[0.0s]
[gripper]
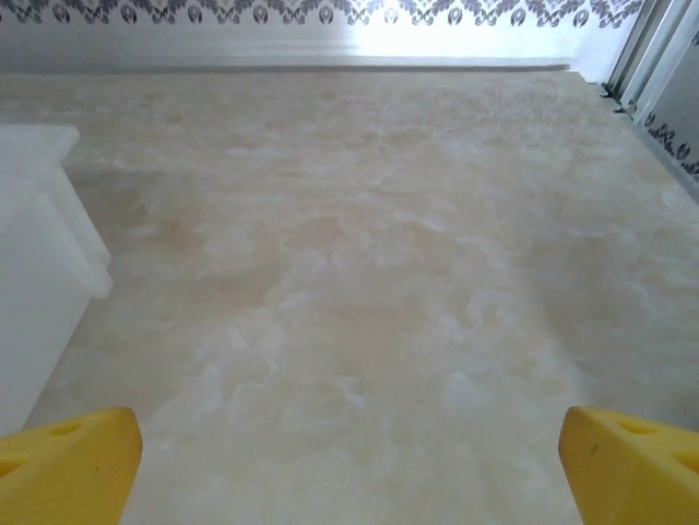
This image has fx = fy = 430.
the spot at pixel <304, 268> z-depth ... 0.240 m.
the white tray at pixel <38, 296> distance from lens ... 0.176 m.
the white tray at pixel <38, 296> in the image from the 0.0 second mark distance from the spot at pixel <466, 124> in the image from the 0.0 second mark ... 0.309 m.
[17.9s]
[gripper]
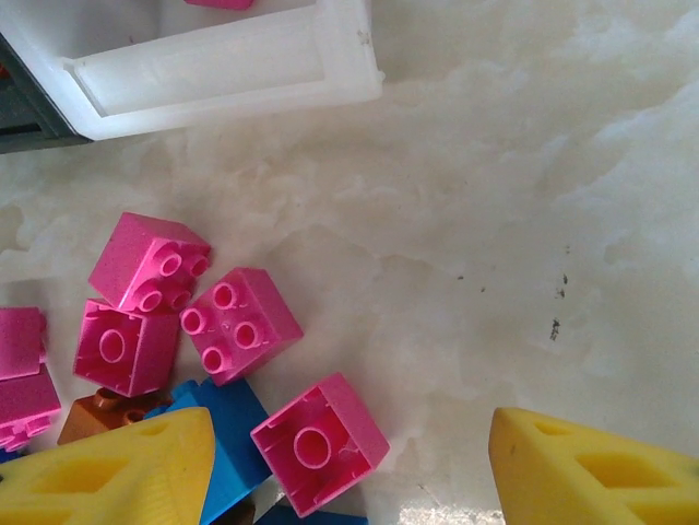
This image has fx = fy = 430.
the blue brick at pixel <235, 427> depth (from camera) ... 0.147 m.
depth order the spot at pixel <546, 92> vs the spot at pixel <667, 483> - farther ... The spot at pixel <546, 92>.
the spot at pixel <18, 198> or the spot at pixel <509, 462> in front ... The spot at pixel <509, 462>.
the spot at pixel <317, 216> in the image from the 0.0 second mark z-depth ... 0.269 m.
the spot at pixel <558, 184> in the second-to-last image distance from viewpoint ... 0.296 m.
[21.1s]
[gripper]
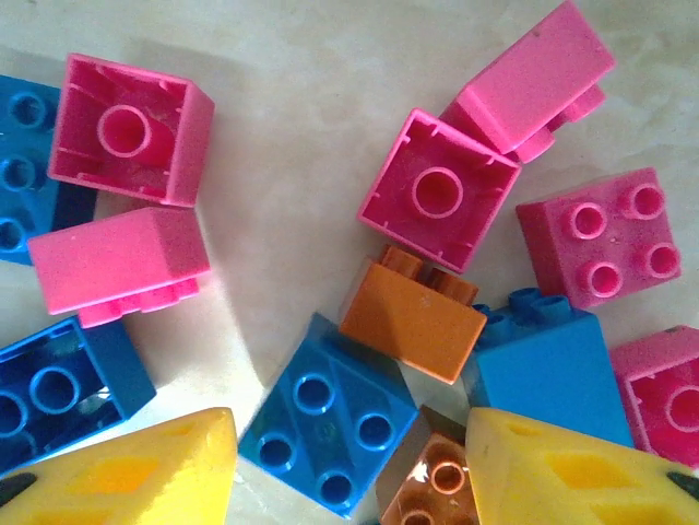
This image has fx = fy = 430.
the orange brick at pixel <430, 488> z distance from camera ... 0.122 m.
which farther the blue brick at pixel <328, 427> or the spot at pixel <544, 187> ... The spot at pixel <544, 187>.
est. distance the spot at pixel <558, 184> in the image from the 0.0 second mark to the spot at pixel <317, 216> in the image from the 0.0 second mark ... 0.169 m.
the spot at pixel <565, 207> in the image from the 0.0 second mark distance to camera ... 0.280 m.
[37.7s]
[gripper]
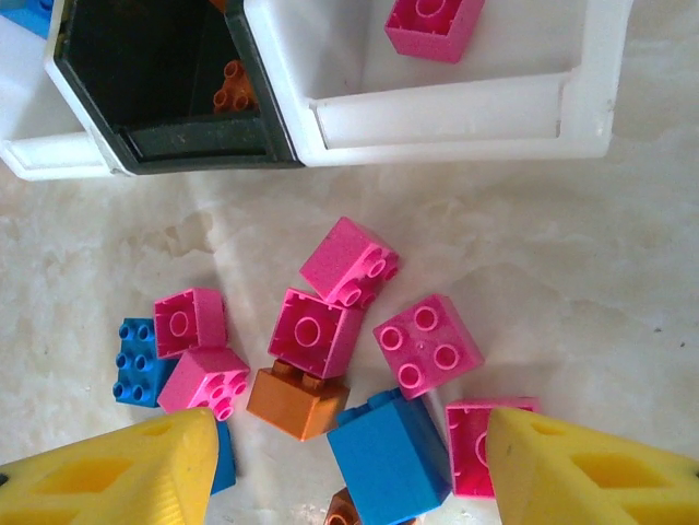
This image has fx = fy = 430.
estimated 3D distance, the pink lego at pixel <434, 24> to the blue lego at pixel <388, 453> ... 0.174 m.
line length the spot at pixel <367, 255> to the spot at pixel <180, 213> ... 0.149 m.
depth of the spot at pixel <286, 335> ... 0.194 m.
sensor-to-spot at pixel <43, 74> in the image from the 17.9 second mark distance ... 0.149 m.
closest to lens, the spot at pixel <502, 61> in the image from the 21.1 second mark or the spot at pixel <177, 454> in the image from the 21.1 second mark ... The spot at pixel <177, 454> in the image from the 21.1 second mark.
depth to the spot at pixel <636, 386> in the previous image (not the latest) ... 0.120 m.
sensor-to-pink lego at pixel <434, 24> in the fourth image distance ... 0.182 m.
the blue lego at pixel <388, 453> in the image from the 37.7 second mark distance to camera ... 0.156 m.
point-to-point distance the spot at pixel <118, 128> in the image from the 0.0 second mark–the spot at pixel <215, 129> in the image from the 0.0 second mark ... 0.076 m.
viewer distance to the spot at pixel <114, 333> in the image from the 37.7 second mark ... 0.280 m.
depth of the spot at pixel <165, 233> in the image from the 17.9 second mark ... 0.160 m.
